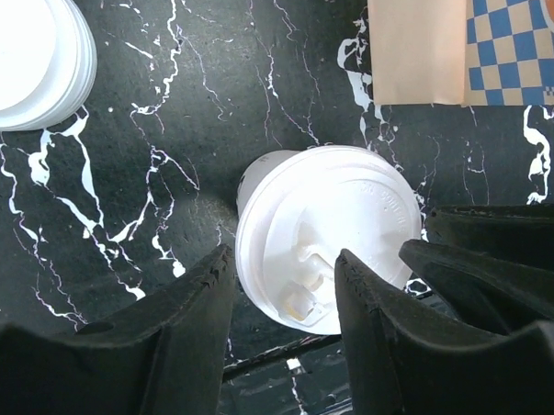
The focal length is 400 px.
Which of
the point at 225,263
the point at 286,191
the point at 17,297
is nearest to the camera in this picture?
the point at 225,263

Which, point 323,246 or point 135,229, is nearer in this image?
point 323,246

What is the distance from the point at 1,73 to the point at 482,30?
23.9 cm

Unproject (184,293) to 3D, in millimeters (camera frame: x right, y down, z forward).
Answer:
(-22, 20, 95)

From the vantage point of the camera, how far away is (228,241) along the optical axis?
11.44 inches

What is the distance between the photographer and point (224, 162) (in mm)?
276

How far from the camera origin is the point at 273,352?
32.4 centimetres

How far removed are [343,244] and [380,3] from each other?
7.02 inches

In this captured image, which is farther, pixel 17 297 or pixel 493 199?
pixel 493 199

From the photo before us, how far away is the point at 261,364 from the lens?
0.325 m

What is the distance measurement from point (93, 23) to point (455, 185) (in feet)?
0.932

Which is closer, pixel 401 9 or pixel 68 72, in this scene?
pixel 68 72

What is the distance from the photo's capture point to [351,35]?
0.273m

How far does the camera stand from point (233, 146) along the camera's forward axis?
0.901 ft

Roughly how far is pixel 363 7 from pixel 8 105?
0.736ft

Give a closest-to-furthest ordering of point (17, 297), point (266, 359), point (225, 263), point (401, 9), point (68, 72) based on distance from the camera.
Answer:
1. point (225, 263)
2. point (68, 72)
3. point (401, 9)
4. point (17, 297)
5. point (266, 359)

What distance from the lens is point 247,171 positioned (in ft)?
0.914

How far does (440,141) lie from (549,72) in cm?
15.6

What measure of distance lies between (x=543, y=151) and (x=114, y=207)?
1.139ft

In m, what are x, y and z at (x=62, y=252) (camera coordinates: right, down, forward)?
(-0.142, 0.030, 0.267)

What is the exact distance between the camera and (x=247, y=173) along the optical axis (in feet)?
0.911

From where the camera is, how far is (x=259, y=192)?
16.8 centimetres

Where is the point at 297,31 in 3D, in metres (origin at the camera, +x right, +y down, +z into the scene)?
(0.014, -0.118, 0.265)
